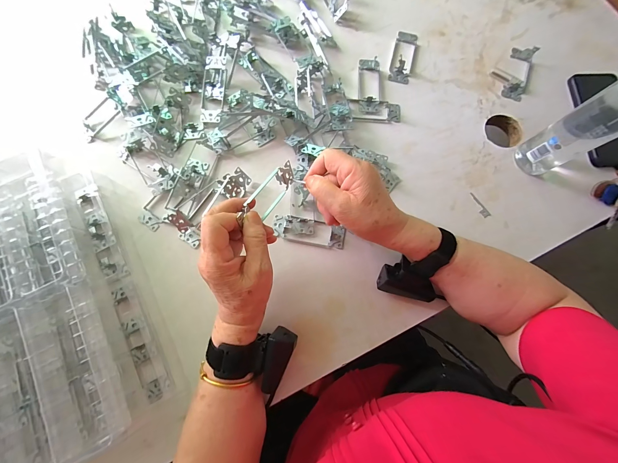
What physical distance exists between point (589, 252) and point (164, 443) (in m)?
1.581

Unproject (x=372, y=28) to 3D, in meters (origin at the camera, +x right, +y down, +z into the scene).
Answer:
(0.113, -0.364, 0.467)

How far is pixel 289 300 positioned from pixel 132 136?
335 millimetres

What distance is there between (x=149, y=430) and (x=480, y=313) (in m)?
0.437

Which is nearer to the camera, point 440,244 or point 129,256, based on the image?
point 440,244

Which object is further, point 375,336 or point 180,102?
point 180,102

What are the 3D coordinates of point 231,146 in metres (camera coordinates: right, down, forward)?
(-0.122, -0.135, 0.414)

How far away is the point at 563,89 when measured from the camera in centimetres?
43.8

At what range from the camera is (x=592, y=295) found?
3.706 ft

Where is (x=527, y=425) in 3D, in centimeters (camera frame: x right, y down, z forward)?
(17.4, 15.4, 20.7)

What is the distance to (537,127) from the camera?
409 mm

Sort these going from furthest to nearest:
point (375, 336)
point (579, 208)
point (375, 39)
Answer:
point (375, 39) → point (579, 208) → point (375, 336)

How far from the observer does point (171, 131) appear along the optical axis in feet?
1.352

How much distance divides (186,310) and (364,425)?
0.263m

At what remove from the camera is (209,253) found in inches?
9.86

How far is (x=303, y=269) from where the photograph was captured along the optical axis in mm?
376

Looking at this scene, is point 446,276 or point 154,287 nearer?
point 446,276

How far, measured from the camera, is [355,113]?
42.8 cm

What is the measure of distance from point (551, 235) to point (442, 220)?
0.539ft

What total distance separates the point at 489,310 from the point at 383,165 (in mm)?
237

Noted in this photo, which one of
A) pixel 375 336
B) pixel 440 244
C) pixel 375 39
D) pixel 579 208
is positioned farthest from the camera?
pixel 375 39

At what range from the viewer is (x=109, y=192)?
1.291ft

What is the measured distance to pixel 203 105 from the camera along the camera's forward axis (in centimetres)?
43.0
